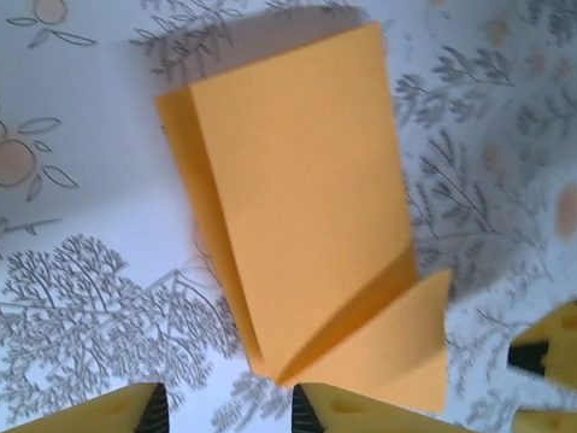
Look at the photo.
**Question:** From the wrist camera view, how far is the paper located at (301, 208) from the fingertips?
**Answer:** Approximately 8.8 cm.

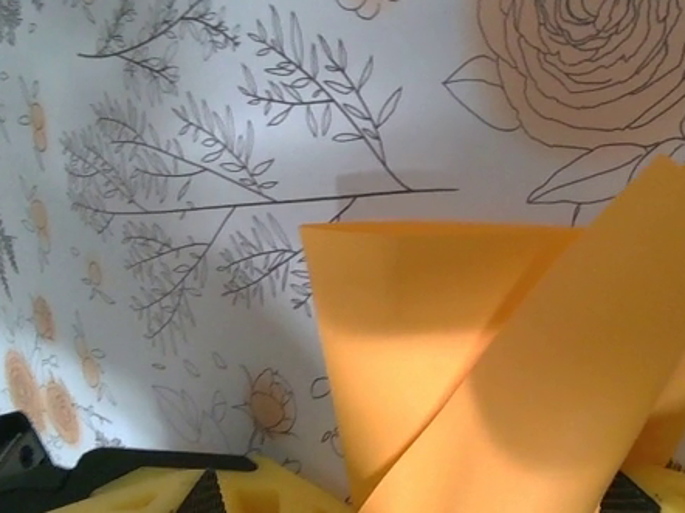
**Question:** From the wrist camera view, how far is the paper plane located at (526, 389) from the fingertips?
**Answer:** Approximately 2.4 cm.

